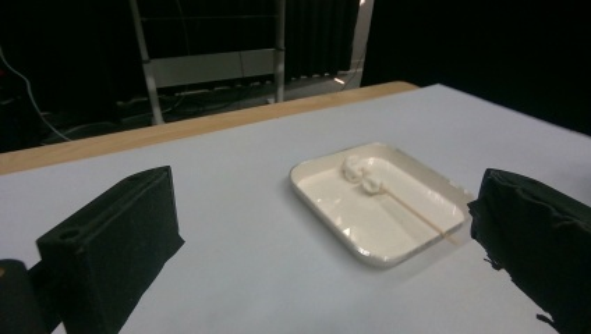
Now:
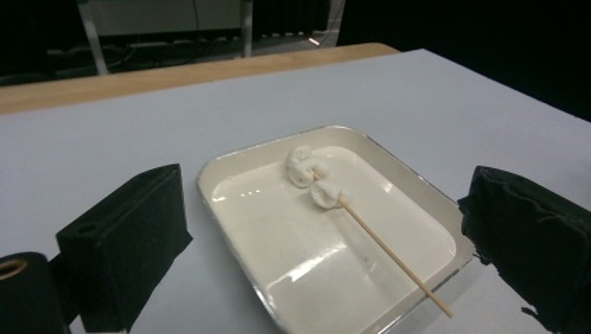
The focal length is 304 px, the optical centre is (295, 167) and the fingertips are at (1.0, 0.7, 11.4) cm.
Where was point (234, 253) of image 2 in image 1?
[320, 215]
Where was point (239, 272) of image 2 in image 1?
[320, 226]
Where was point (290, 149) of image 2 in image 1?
[344, 158]
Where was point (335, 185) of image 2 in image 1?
[377, 178]
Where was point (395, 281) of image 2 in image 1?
[422, 233]
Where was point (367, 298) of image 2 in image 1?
[403, 241]
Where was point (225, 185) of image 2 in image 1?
[303, 182]
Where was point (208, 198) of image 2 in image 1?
[296, 188]
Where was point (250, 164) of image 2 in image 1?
[318, 169]
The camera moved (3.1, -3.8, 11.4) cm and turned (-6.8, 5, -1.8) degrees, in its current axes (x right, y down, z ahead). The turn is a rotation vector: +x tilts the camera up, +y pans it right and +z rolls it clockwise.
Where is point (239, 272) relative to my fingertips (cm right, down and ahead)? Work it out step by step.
Match in image 1: (320, 226)
Lens distortion: small
Corrected for the turn = (320, 226) rotated by (6.8, -5, 1.8) degrees = (292, 189)
Shift in y = 189 − 272 = -83 px
Pixels from centre = 189 − 167 = 22 px
Depth = (focal length × move down − pixels from centre × move ahead) ÷ shift = (304 × (-3.8) − 22 × 11.4) ÷ (-83) = (-1155.2 − 250.8) ÷ (-83) = -1406 ÷ (-83) = 16.9 cm
Right of the camera = (x − centre x) × depth ÷ focal length = (239 − 295) × 16.9 ÷ 304 = -3.1 cm
Down from the camera = (y − centre y) × depth ÷ focal length = (272 − 167) × 16.9 ÷ 304 = 5.8 cm
Offset = (right, down, depth) − fingertips = (-3.1, 5.8, 16.9) − (1.0, 0.7, 11.4) = (-4.1, 5.1, 5.5) cm
Would closing now pinch that exact spot? no
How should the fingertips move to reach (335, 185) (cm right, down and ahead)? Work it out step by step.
Match in image 1: (377, 178)
Lens distortion: small
Corrected for the turn = (377, 178) rotated by (6.8, -5, 1.8) degrees = (349, 144)
Shift in y = 144 − 185 = -41 px
Pixels from centre = 144 − 167 = -23 px
Depth = (focal length × move down − pixels from centre × move ahead) ÷ shift = (304 × (-3.8) − (-23) × 11.4) ÷ (-41) = (-1155.2 − (-262.2)) ÷ (-41) = -893 ÷ (-41) = 21.8 cm
Right of the camera = (x − centre x) × depth ÷ focal length = (335 − 295) × 21.8 ÷ 304 = 2.9 cm
Down from the camera = (y − centre y) × depth ÷ focal length = (185 − 167) × 21.8 ÷ 304 = 1.3 cm
Offset = (right, down, depth) − fingertips = (2.9, 1.3, 21.8) − (1.0, 0.7, 11.4) = (1.9, 0.6, 10.4) cm
Would closing now pinch that exact spot? no
